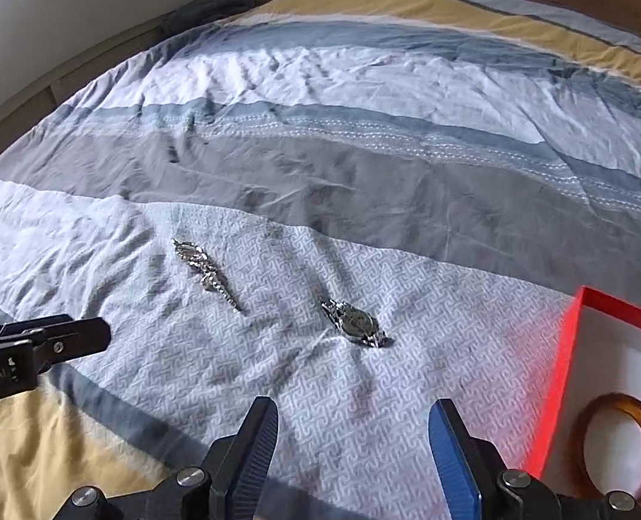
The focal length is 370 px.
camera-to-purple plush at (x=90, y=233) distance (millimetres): Not in frame
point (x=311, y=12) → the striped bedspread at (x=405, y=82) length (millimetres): 781
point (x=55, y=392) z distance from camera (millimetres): 219
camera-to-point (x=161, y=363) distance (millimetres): 229
